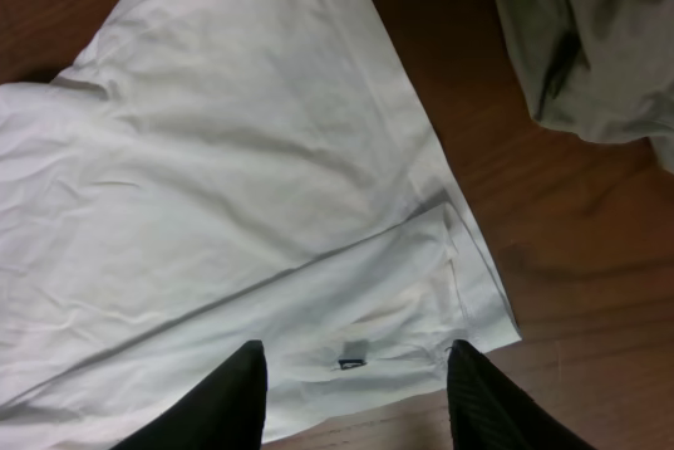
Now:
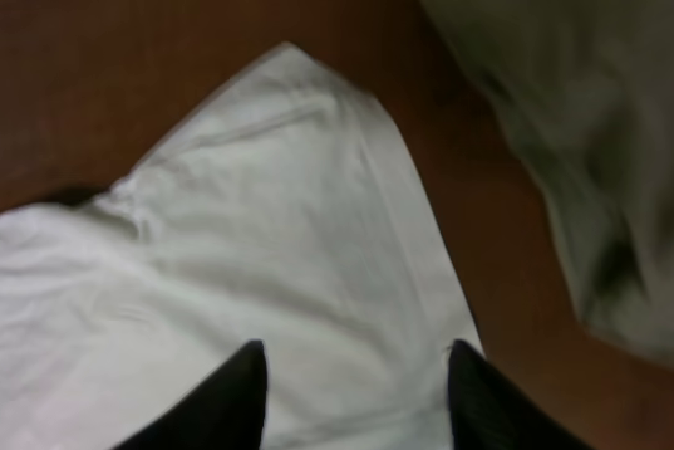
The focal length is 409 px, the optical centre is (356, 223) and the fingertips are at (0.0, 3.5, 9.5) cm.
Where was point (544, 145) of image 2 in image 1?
out of view
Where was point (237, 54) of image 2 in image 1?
out of view
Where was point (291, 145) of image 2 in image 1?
out of view
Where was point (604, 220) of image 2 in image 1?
[554, 15]
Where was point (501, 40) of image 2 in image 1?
out of view
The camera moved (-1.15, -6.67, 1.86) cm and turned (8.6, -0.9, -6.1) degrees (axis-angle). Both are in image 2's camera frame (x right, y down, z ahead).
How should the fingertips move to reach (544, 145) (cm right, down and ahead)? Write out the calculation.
Match in image 1: out of view, so can't triangulate
Estimated depth ≈ 22.8 cm
Right of the camera = (x - centre x) * depth / focal length = (544 - 356) * 22.8 / 409 = 10.5 cm
Down from the camera = (y - centre y) * depth / focal length = (145 - 223) * 22.8 / 409 = -4.3 cm
From the fingertips = (right, down, depth) - fingertips = (10.5, -4.3, 22.8) - (0.0, 3.5, 9.5) = (10.5, -7.8, 13.3) cm
Would the fingertips close on that exact spot? no
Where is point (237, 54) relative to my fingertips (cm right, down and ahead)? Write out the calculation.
Match in image 1: out of view, so can't triangulate
Estimated depth ≈ 27.2 cm
Right of the camera = (x - centre x) * depth / focal length = (237 - 356) * 27.2 / 409 = -7.9 cm
Down from the camera = (y - centre y) * depth / focal length = (54 - 223) * 27.2 / 409 = -11.2 cm
From the fingertips = (right, down, depth) - fingertips = (-7.9, -11.2, 27.2) - (0.0, 3.5, 9.5) = (-7.9, -14.7, 17.7) cm
Would the fingertips close on that exact spot? no
